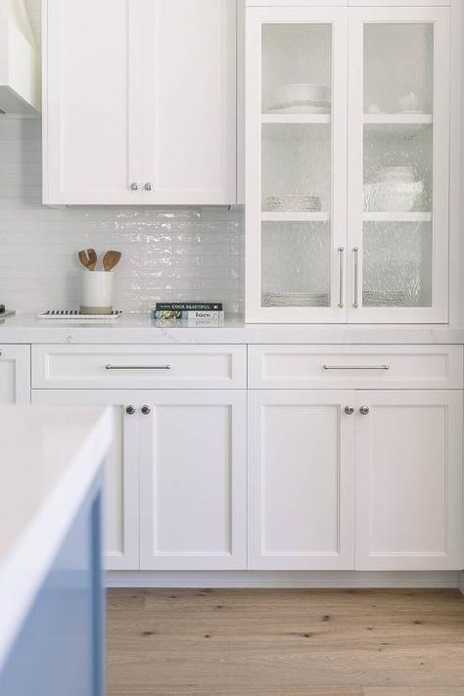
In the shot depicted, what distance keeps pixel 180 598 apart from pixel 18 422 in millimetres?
1857

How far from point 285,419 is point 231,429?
18 cm

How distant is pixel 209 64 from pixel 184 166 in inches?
14.7

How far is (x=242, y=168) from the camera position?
3057 millimetres

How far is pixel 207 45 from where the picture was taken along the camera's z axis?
3.10 m

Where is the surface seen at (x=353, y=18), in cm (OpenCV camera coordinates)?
(40, -109, 289)

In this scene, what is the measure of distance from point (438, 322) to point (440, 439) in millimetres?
392

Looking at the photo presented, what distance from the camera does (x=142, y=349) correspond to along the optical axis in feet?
9.39

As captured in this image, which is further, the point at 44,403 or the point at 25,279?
the point at 25,279

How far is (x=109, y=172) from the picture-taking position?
313cm

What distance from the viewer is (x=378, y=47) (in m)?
2.92

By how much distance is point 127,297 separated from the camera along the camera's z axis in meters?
3.51

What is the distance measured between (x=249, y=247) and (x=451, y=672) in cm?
145

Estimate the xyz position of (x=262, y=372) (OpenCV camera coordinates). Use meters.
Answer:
(0.10, 0.08, 2.86)

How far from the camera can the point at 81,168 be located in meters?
3.12

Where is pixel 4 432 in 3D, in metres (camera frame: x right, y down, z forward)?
(-0.29, 0.11, 1.12)

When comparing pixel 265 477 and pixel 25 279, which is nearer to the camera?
pixel 265 477

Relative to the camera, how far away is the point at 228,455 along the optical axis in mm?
2895

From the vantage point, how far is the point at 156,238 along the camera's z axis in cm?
348

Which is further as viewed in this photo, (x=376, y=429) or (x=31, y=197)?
(x=31, y=197)

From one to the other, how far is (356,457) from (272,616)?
1.90 feet
